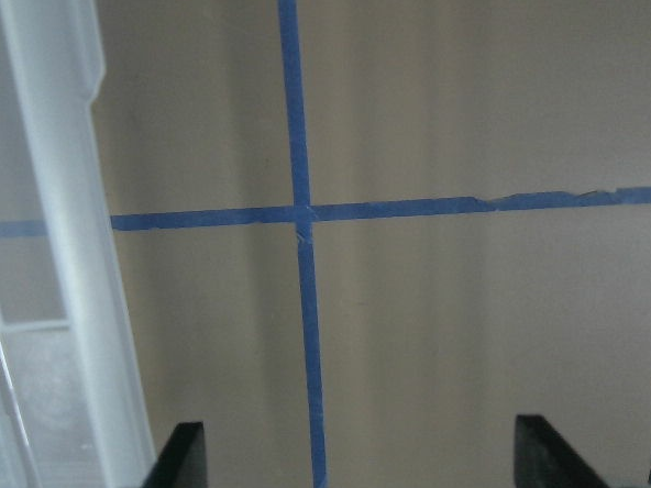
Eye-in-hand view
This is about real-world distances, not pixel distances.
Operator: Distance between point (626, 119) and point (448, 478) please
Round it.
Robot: 27 centimetres.
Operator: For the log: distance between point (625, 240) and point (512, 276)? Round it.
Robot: 7 centimetres.
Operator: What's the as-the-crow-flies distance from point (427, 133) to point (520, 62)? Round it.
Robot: 6 centimetres.
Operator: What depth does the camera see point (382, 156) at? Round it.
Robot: 30 centimetres.
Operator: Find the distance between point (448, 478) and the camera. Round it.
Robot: 37 centimetres.
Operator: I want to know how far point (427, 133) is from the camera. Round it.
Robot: 30 centimetres.
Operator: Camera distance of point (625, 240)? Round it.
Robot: 32 centimetres.
